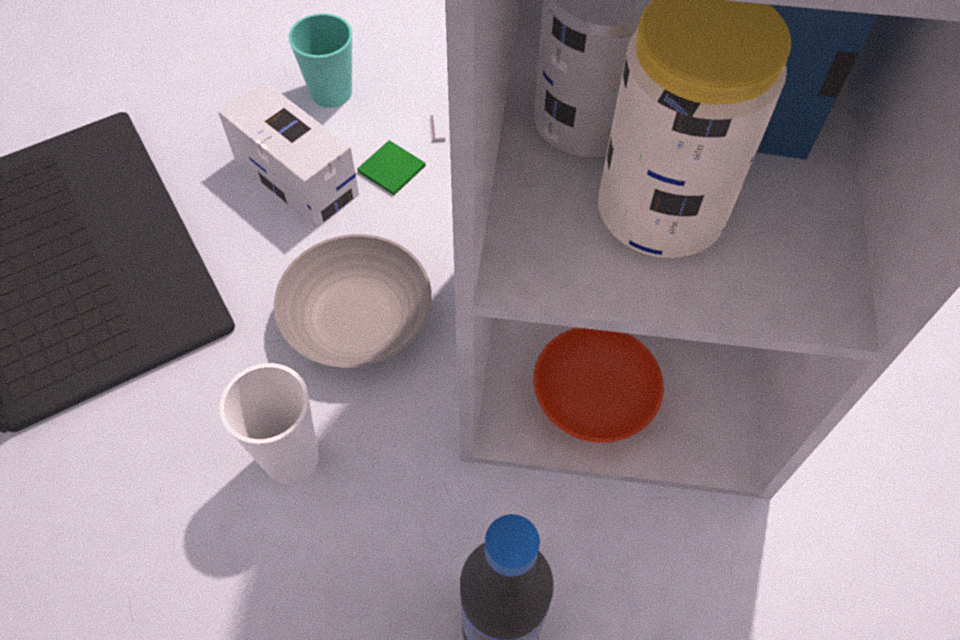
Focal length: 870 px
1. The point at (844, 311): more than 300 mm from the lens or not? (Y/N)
Y.
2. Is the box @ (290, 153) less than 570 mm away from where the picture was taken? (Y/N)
N.
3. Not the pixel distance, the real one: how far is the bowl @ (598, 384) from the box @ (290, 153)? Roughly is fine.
It's about 360 mm.
